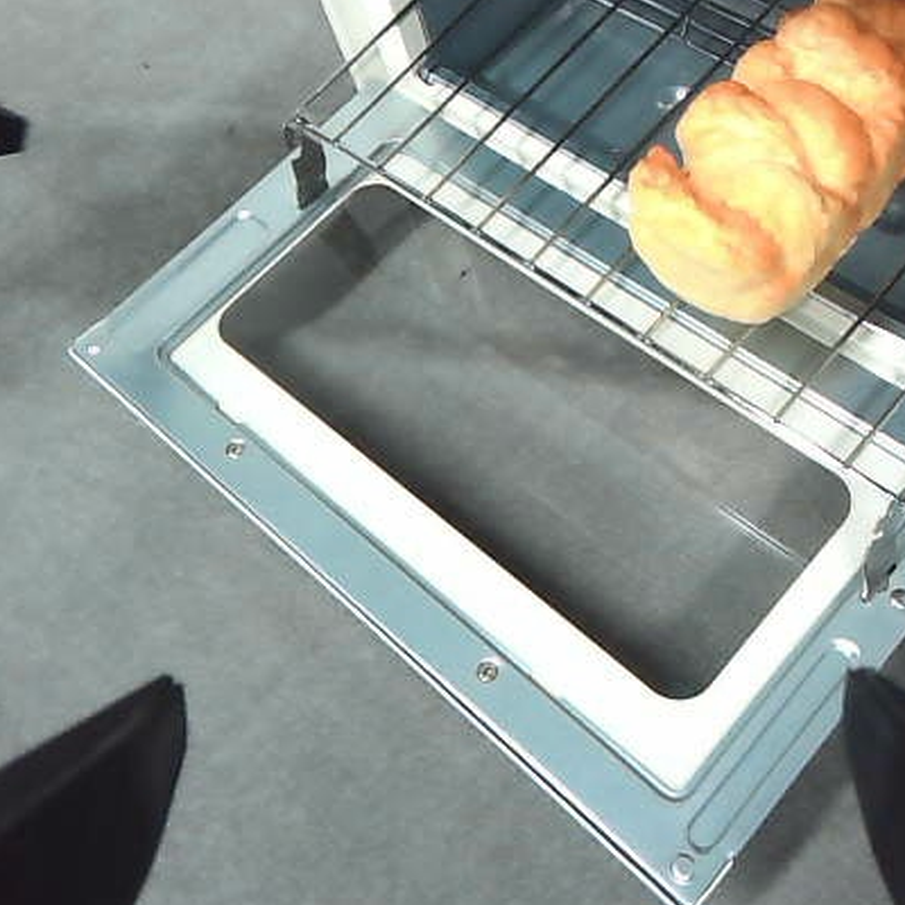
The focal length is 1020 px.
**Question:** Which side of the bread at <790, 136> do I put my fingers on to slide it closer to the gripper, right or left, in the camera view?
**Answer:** Right

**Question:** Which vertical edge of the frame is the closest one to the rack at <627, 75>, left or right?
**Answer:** Right

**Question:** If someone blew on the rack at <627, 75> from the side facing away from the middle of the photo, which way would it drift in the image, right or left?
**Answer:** Left

